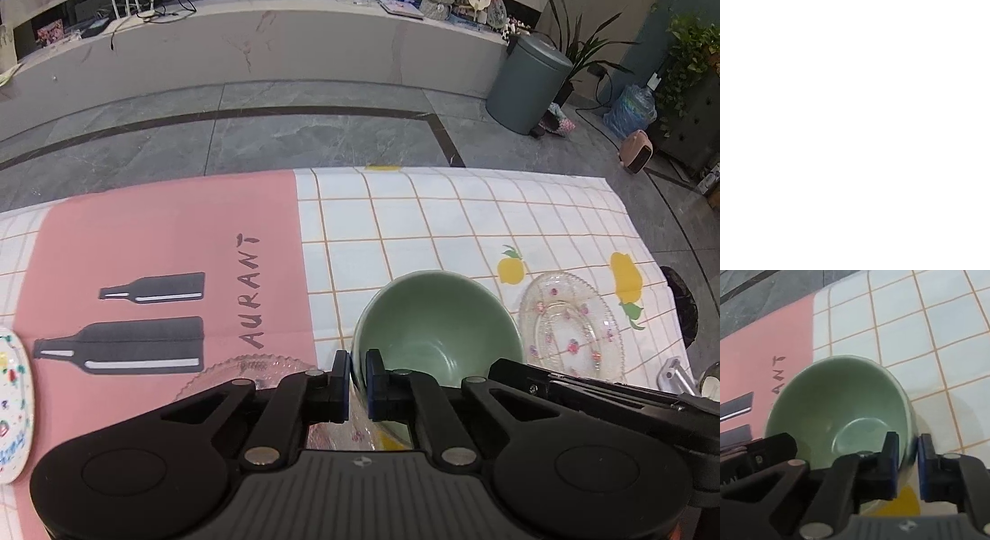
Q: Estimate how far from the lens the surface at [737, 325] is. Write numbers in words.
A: one hundred sixteen centimetres
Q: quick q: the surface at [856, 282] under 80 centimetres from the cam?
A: yes
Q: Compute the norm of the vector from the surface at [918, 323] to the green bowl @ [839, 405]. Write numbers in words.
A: thirteen centimetres
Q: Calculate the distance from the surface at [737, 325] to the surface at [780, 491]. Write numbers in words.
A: one hundred twenty-two centimetres
